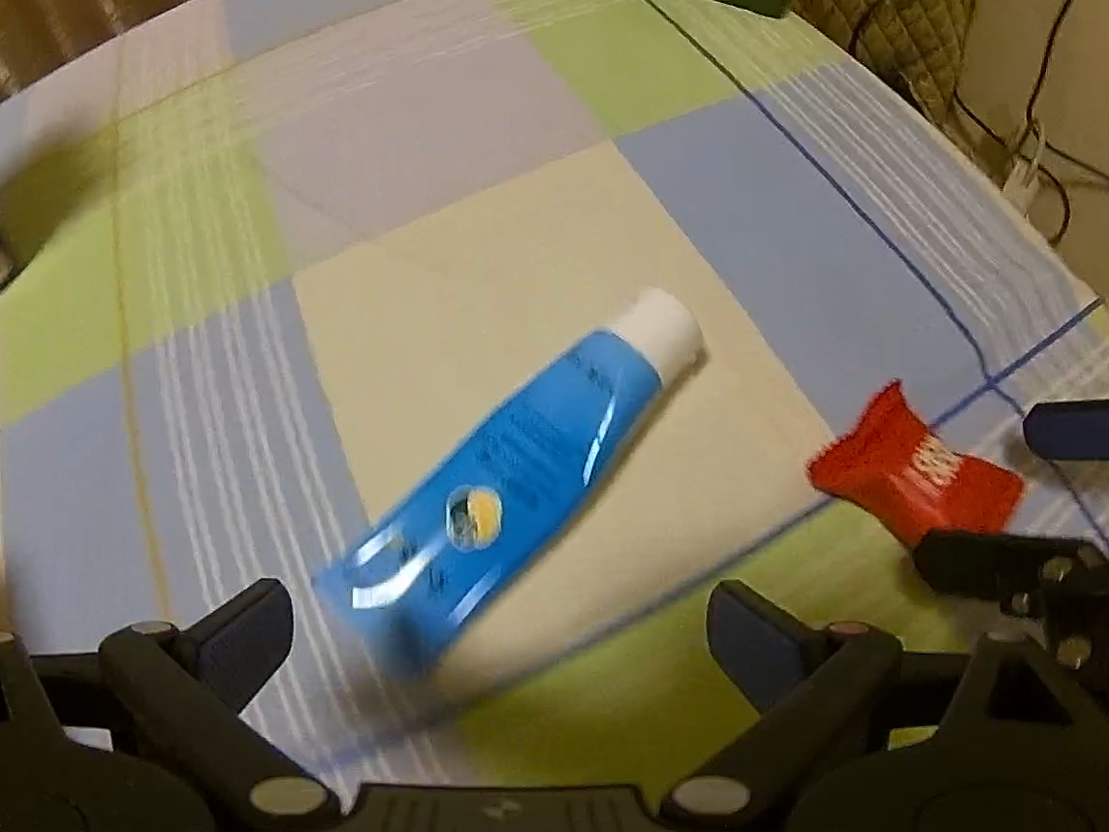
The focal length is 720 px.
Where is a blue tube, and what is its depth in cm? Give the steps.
Pixel: (467, 531)
Opposite edges: (362, 632), (695, 323)
Span in the image = sqrt((695 - 362)^2 + (632 - 323)^2) = 454 px
Real span ≈ 13.9 cm
Distance from the camera = focal length * real span / span in the image = 720 * 13.9 / 454 = 22.0 cm
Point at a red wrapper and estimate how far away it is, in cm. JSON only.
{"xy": [887, 465], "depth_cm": 19.8}
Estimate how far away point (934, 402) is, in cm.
22.4
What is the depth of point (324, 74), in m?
0.337
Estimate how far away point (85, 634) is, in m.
0.213
